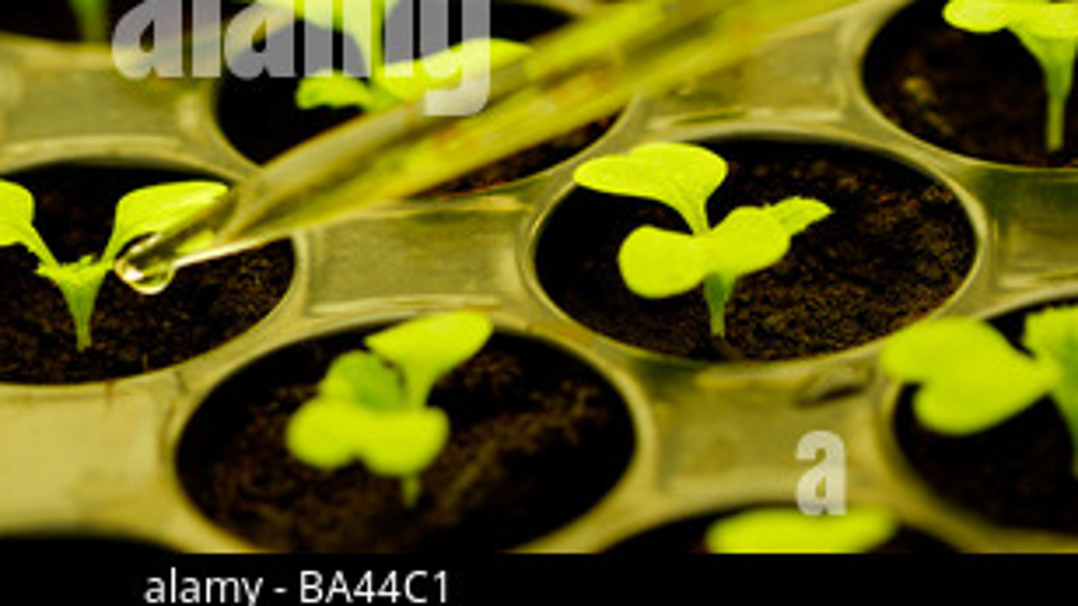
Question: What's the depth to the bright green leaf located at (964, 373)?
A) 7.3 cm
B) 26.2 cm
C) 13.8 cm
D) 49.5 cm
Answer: B

